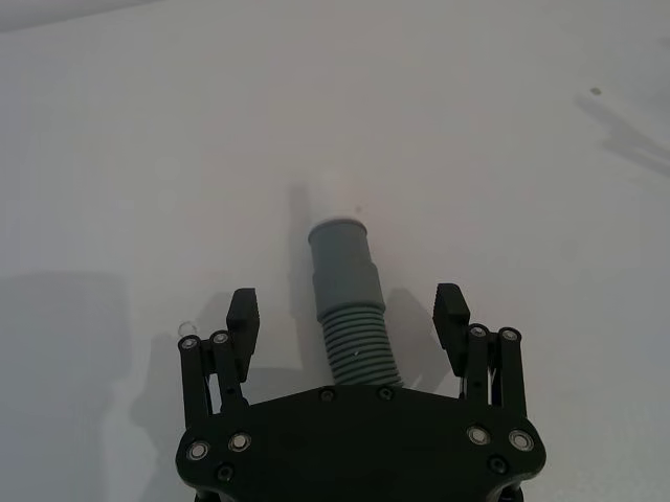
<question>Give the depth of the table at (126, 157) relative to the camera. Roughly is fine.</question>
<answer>20 centimeters</answer>
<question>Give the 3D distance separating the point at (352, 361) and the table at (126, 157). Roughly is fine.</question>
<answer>15 centimeters</answer>
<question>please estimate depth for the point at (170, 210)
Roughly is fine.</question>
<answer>19 centimeters</answer>
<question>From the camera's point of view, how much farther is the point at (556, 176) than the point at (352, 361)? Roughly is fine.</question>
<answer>7 centimeters</answer>
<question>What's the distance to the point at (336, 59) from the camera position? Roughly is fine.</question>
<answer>24 centimeters</answer>
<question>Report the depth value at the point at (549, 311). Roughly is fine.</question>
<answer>19 centimeters</answer>
